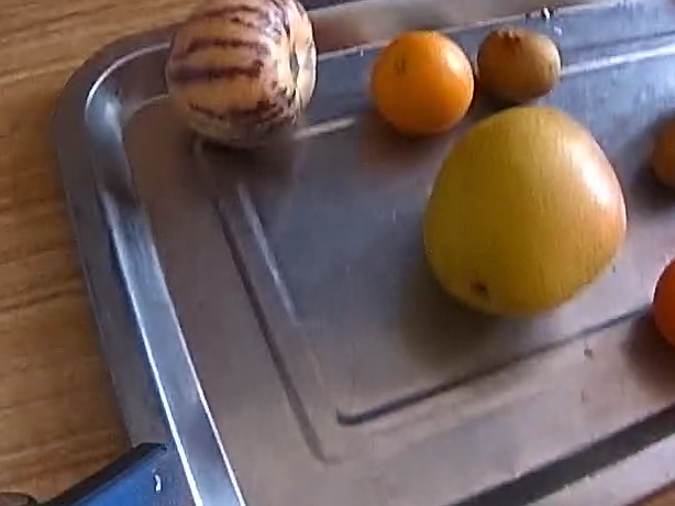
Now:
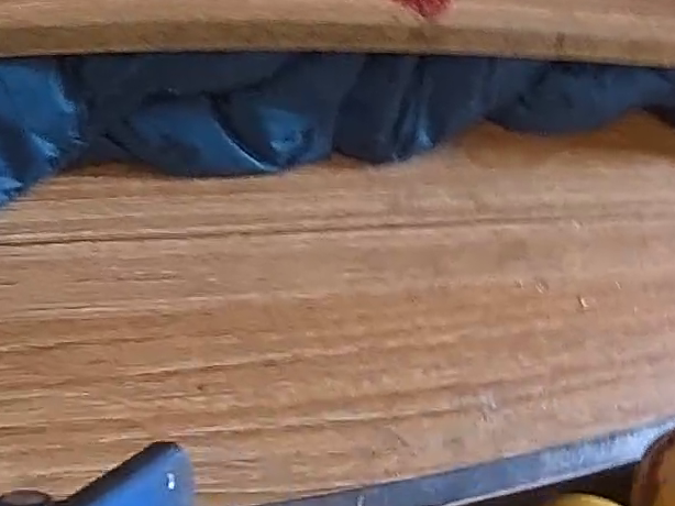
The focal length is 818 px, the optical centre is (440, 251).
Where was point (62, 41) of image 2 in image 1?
out of view
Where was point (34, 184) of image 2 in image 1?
out of view
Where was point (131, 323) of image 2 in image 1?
out of view
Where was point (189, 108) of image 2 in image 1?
out of view
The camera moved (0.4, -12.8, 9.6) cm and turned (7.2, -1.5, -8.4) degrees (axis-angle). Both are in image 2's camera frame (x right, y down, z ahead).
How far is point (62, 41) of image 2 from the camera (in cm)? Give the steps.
Match in image 1: out of view, so can't triangulate
Depth ≈ 22.4 cm
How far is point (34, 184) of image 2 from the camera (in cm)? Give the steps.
Match in image 1: out of view, so can't triangulate
Depth ≈ 26.1 cm
